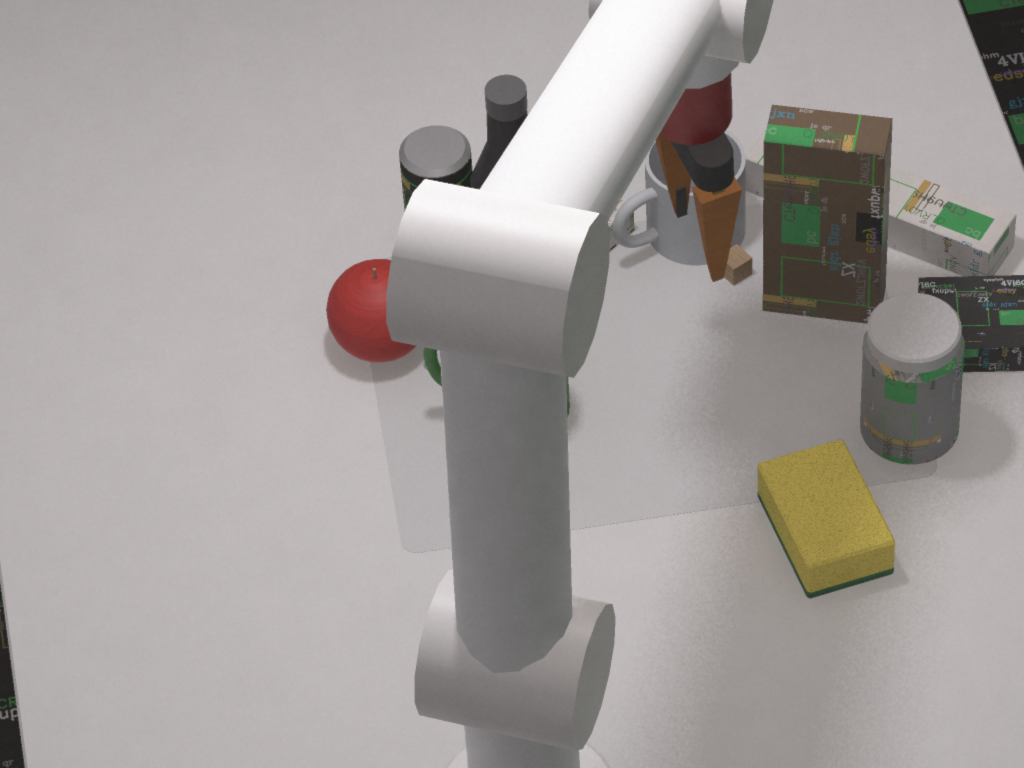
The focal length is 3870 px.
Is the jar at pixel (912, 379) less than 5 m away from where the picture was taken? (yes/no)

Yes.

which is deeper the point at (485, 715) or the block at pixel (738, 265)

Probably the block at pixel (738, 265).

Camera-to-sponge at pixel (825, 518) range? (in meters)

Estimated at 2.73 m.

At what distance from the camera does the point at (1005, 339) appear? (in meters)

2.84 m or so.

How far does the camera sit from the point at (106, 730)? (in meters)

Roughly 2.69 m.

